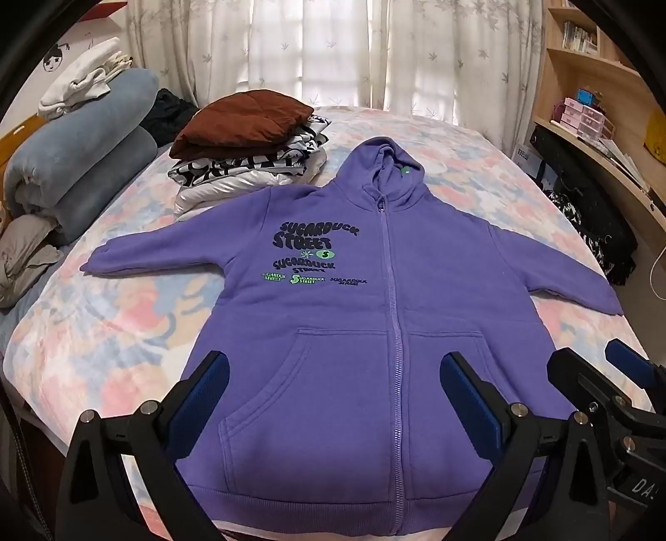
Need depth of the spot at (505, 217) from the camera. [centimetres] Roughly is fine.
52 cm

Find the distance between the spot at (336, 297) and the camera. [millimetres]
337 mm

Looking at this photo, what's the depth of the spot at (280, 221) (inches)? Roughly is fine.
18 in

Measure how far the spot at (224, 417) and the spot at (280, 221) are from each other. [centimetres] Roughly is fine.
35 cm

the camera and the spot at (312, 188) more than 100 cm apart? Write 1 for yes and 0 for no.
0

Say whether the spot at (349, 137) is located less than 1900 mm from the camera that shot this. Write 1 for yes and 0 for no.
1

